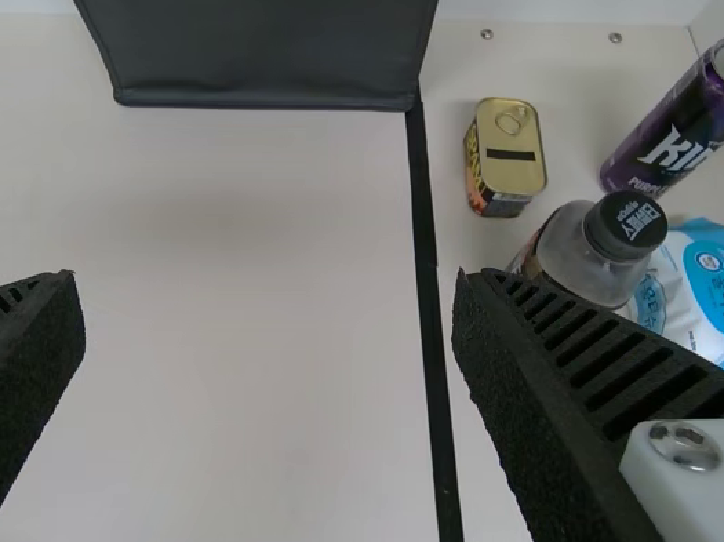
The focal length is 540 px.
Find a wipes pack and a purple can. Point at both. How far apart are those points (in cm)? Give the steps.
Wipes pack: at (701, 293), depth: about 41.4 cm
Purple can: at (679, 127), depth: about 41.6 cm
Difference across the image: about 12.9 cm
Depth difference = 41.6 - 41.4 = 0.2 cm
Distance = sqrt(difference across the image^2 + depth difference^2) = sqrt(12.9^2 + 0.2^2) = 12.9 cm
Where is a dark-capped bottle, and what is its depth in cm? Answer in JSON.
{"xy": [596, 253], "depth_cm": 31.8}
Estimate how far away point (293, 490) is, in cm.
39.9
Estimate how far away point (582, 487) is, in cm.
6.3
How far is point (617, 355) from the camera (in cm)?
8.3
